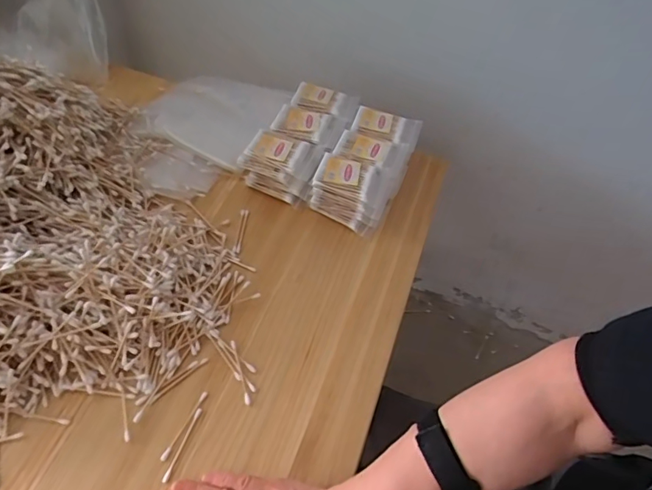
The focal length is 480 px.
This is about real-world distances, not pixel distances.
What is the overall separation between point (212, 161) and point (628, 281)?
2.273 feet

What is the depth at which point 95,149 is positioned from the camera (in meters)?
0.574

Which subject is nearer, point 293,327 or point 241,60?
point 293,327

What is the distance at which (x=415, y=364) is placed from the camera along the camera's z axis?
0.958 m

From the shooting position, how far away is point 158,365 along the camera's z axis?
480 mm

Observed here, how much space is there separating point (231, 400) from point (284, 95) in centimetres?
41.2

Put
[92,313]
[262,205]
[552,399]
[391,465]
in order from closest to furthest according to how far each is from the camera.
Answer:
[552,399]
[391,465]
[92,313]
[262,205]

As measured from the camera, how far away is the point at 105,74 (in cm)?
70.8

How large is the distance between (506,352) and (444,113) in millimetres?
516

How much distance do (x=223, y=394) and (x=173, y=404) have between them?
1.89 inches

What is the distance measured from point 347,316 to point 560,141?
1.198 ft

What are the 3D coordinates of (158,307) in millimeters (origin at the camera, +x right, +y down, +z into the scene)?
(-171, 64, 487)

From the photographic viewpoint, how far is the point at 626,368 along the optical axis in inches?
11.39

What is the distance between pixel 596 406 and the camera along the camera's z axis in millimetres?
306

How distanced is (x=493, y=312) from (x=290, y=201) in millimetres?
556

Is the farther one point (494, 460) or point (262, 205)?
point (262, 205)

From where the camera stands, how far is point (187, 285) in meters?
0.519

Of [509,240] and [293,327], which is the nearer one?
[293,327]

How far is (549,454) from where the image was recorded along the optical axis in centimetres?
33.2

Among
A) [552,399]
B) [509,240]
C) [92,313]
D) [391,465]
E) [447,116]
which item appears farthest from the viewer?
[509,240]

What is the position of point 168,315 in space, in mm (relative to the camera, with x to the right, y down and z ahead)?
(-161, 72, 488)

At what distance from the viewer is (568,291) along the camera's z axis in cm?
84.6

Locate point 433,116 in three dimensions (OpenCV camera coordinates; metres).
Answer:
(0.158, -0.188, 0.701)
